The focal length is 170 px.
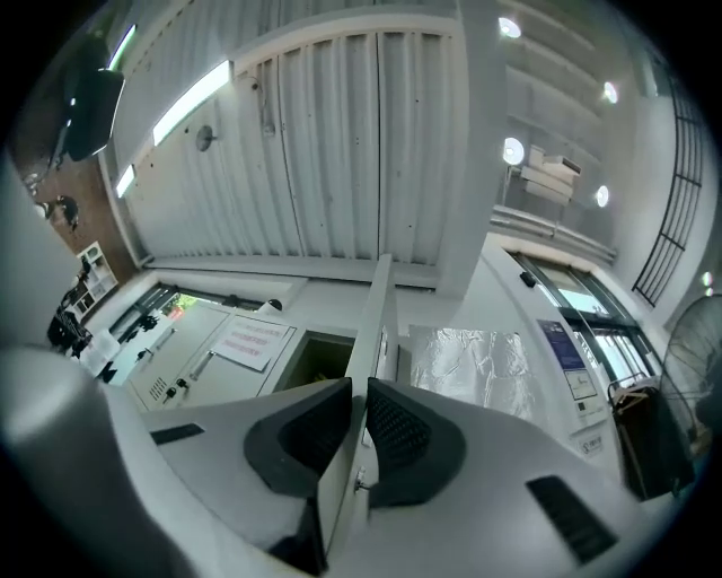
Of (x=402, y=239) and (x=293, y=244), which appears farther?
(x=293, y=244)

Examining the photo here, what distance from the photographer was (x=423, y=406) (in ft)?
0.230

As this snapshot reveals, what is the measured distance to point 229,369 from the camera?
365mm

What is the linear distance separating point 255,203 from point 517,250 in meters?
4.343

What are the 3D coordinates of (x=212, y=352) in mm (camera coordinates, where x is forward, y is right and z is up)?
(399, -441, -177)

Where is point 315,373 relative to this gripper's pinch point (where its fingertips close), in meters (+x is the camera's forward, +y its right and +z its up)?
(0.433, -0.146, -0.218)

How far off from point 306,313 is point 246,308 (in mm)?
1034

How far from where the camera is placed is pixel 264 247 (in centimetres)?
168.3

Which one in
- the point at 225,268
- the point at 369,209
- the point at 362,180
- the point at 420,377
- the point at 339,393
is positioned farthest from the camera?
the point at 225,268

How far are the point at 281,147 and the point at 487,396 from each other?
1854mm

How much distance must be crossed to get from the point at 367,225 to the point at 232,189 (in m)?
1.405

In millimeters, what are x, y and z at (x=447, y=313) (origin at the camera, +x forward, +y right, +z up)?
(1144, 624, -142)

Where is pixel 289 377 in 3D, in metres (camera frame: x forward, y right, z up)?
(0.380, -0.176, -0.208)

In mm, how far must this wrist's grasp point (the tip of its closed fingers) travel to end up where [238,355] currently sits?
456

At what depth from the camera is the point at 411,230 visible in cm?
128.6

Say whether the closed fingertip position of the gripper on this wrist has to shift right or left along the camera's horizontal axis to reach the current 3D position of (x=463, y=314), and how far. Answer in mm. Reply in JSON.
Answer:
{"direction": "right", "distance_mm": 752}

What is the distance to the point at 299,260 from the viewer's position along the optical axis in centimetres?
160.1

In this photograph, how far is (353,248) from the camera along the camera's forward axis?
148.8 cm

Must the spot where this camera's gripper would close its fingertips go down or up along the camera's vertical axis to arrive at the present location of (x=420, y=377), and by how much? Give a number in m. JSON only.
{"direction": "down", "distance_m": 0.172}

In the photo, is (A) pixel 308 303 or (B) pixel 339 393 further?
(A) pixel 308 303

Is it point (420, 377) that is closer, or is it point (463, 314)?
point (420, 377)

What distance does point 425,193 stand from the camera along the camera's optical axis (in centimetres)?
108.8

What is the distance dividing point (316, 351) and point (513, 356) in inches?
25.34

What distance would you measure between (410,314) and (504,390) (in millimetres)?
824

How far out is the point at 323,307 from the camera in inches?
49.62

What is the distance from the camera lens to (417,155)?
3.080 feet

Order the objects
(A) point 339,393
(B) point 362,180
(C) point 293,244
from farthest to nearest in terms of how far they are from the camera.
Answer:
(C) point 293,244 > (B) point 362,180 > (A) point 339,393
